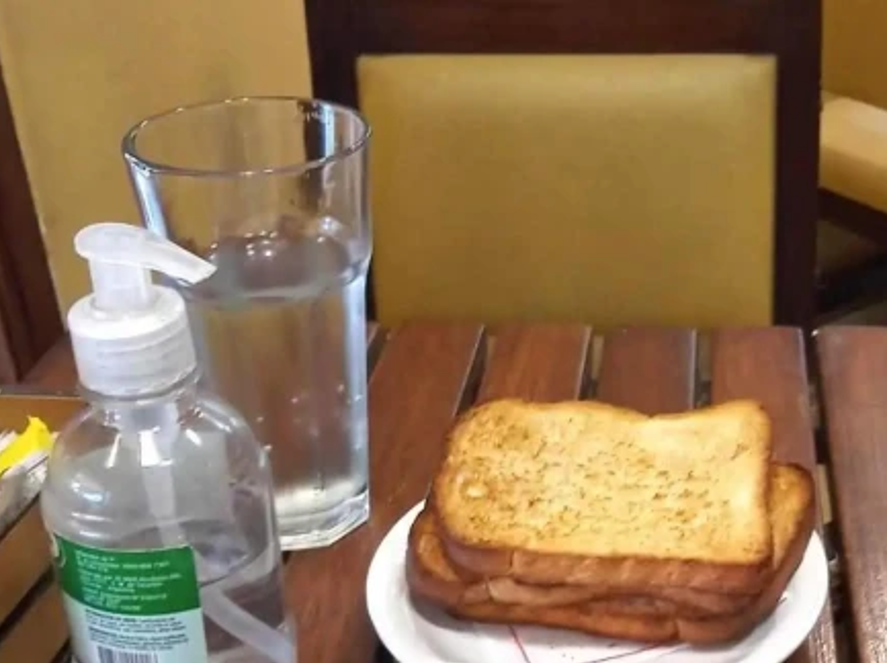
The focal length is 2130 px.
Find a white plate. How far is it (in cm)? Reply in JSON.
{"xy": [593, 659], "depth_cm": 78.2}
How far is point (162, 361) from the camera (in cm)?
69.8
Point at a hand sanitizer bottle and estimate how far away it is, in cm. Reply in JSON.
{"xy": [162, 516], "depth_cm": 73.8}
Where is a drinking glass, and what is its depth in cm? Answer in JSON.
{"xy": [275, 283], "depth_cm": 85.9}
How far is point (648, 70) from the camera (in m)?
1.194
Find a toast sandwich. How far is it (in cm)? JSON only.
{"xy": [623, 604], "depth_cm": 79.1}
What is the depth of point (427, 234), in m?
1.234
